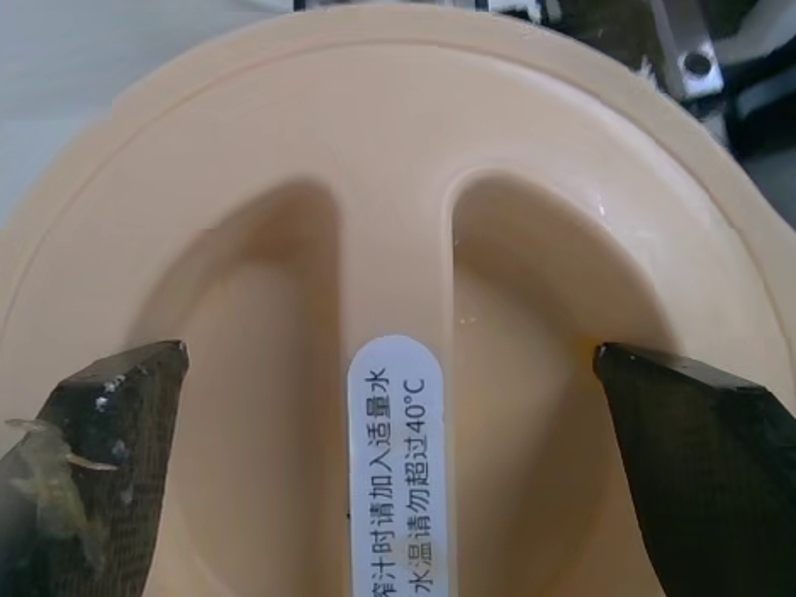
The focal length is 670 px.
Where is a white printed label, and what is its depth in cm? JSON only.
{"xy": [394, 377], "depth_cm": 8.7}
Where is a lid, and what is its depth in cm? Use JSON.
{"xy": [338, 178], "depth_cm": 9.7}
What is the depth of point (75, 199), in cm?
10.0
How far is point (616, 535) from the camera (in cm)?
9.7
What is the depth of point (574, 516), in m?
0.101
